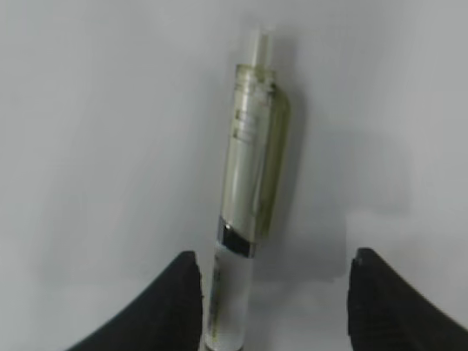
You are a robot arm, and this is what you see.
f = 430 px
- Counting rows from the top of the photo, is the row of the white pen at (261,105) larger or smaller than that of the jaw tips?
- Smaller
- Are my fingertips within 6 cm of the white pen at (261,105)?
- Yep
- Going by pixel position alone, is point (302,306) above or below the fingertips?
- Below
